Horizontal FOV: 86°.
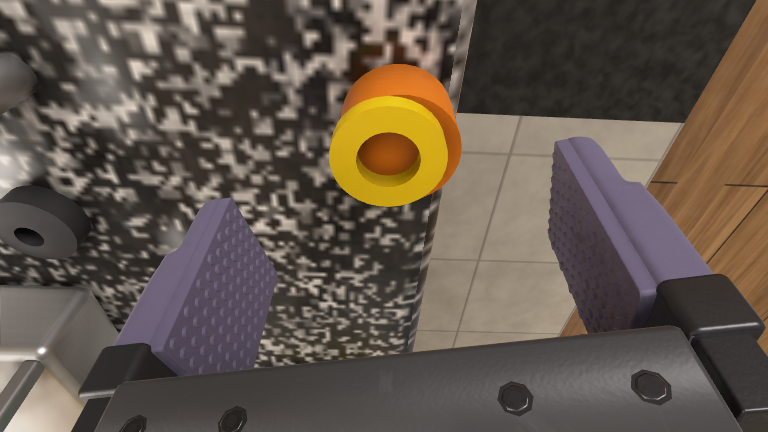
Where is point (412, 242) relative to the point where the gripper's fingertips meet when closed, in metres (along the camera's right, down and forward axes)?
(0.011, 0.013, 0.080)

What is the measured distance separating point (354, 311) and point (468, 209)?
121.0cm

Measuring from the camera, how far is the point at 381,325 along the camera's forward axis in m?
0.258

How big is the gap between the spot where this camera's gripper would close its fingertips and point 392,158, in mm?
26

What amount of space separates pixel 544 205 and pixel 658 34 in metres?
0.578

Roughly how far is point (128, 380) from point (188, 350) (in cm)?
1.4

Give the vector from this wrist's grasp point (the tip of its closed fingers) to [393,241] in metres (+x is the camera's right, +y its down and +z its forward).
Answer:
(0.001, 0.013, 0.079)

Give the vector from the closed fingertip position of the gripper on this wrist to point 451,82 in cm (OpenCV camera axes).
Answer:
(2.2, -5.2, 2.6)

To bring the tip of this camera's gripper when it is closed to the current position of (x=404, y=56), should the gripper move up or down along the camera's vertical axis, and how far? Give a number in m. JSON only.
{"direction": "up", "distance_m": 0.058}

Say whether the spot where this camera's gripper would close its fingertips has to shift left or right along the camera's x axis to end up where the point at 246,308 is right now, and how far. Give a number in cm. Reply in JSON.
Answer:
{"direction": "left", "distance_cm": 4.5}

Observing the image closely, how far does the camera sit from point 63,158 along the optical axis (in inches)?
6.93

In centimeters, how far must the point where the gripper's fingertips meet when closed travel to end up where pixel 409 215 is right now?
6.8

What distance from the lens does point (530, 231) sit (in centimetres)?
148.5

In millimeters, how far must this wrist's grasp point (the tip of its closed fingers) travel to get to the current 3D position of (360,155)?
29

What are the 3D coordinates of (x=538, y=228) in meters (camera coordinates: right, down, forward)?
(0.556, 0.045, 1.476)

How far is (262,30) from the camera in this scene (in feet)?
0.467

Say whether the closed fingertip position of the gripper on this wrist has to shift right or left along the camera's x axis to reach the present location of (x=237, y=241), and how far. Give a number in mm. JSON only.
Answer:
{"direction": "left", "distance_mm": 48}

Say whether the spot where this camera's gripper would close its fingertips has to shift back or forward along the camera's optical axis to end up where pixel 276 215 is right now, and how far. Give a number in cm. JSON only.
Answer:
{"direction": "forward", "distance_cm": 6.7}

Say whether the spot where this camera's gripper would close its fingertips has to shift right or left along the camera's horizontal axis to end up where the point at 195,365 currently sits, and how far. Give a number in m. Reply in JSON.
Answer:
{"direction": "left", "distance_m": 0.048}

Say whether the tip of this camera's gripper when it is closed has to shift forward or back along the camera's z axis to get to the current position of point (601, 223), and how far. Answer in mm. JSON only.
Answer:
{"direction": "back", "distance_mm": 44}
